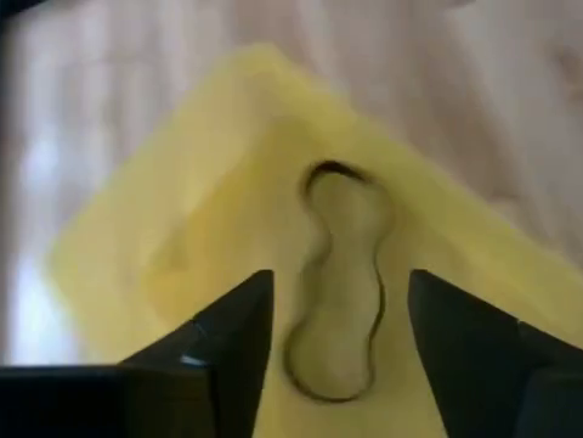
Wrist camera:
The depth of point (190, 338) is 2.7 inches.
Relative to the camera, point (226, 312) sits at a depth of 3.1 inches.
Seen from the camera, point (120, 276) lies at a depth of 11.6 inches.
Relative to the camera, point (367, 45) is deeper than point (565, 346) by 8.7 inches.
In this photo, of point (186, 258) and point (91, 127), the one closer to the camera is point (186, 258).
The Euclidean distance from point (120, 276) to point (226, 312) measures 9.6 inches.
